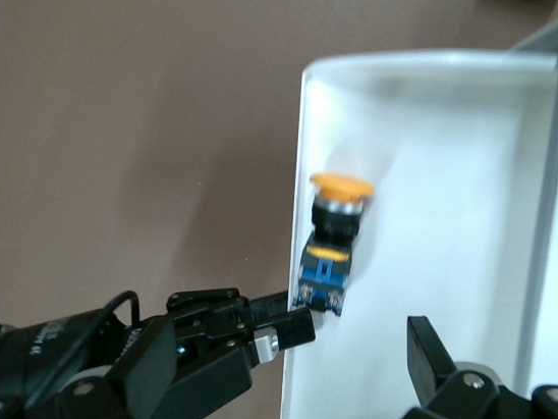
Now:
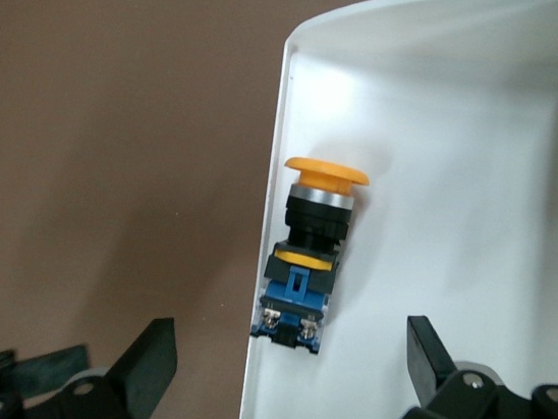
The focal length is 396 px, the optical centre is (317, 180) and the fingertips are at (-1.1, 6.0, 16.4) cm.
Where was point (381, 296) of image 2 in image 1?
[384, 266]
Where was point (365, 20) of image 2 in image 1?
[370, 66]
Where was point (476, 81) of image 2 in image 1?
[457, 101]
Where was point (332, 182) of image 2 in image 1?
[346, 195]
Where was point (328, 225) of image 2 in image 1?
[344, 227]
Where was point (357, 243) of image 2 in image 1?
[365, 230]
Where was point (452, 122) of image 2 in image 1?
[439, 134]
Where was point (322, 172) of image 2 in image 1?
[338, 190]
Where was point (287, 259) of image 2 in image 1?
[316, 254]
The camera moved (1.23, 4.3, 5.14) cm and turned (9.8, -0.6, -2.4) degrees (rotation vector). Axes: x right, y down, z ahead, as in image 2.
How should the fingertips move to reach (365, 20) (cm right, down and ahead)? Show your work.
Match in image 1: (370, 66)
Lens distortion: small
Without the rotation = (370, 66) rotated by (-9.8, 0.6, 2.4) degrees = (376, 139)
Parallax in y = 139 − 20 = 119 px
Pixels from centre = 139 − 180 = -41 px
Depth = (focal length × move down − pixels from centre × move ahead) / parallax = (396 × 4.3 − (-41) × 5.14) / 119 = (1702.8 − (-210.74)) / 119 = 1913.54 / 119 = 16.1 cm
Right of the camera = (x − centre x) × depth / focal length = (365 − 317) × 16.1 / 396 = 2.0 cm
Down from the camera = (y − centre y) × depth / focal length = (20 − 180) × 16.1 / 396 = -6.5 cm
From the fingertips = (right, down, depth) − fingertips = (2.0, -6.5, 16.1) − (-1.1, 6.0, 16.4) = (3.1, -12.5, -0.3) cm
Is that point where the fingertips would close? no
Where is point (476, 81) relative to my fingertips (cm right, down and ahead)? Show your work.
Match in image 1: (457, 101)
Lens distortion: small
Without the rotation = (457, 101) rotated by (-9.8, 0.6, 2.4) degrees = (461, 175)
Parallax in y = 175 − 81 = 94 px
Pixels from centre = 175 − 180 = -5 px
Depth = (focal length × move down − pixels from centre × move ahead) / parallax = (396 × 4.3 − (-5) × 5.14) / 94 = (1702.8 − (-25.7)) / 94 = 1728.5 / 94 = 18.4 cm
Right of the camera = (x − centre x) × depth / focal length = (476 − 317) × 18.4 / 396 = 7.4 cm
Down from the camera = (y − centre y) × depth / focal length = (81 − 180) × 18.4 / 396 = -4.6 cm
From the fingertips = (right, down, depth) − fingertips = (7.4, -4.6, 18.4) − (-1.1, 6.0, 16.4) = (8.5, -10.6, 2.0) cm
Is that point where the fingertips would close? no
